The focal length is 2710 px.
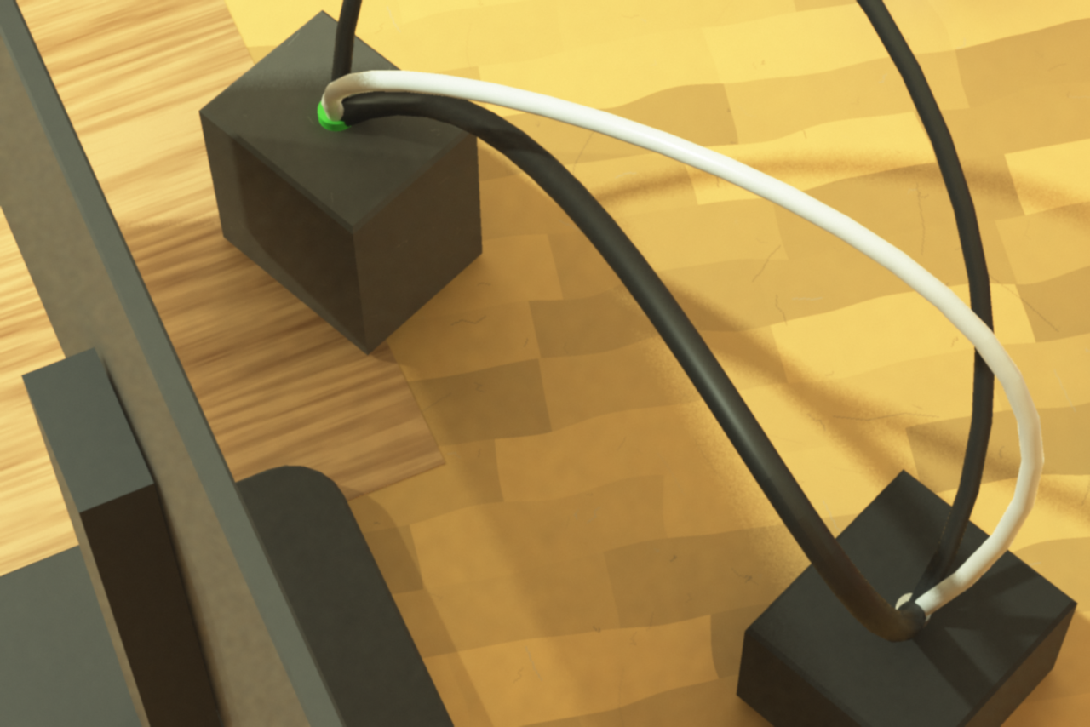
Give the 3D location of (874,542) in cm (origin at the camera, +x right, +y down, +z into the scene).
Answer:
(13.1, 7.1, 107.7)

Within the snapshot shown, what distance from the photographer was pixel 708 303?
1213 mm

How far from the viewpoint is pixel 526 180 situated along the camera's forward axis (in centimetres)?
124.8

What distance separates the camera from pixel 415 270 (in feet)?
3.878

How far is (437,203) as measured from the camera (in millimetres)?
1157

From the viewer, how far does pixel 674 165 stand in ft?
4.107

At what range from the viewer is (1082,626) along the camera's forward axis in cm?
113.1

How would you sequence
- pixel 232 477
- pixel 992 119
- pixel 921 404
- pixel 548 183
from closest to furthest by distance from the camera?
pixel 232 477 < pixel 548 183 < pixel 921 404 < pixel 992 119

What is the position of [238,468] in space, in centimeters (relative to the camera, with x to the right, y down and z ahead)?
(-13.3, 4.6, 117.1)

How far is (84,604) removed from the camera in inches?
44.39

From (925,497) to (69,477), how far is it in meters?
0.384

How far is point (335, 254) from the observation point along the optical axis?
1.143m

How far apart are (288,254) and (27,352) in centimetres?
12.6

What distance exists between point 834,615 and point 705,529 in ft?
0.354

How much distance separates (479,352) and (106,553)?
352 mm

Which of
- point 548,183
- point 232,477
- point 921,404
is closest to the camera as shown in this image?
point 232,477

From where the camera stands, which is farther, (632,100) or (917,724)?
(632,100)

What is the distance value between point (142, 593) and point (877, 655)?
304 mm

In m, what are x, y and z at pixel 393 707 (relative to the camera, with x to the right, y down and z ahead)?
(-0.062, 0.140, 1.103)

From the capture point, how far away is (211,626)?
87.3 cm

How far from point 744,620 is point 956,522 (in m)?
0.132

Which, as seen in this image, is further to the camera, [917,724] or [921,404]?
[921,404]
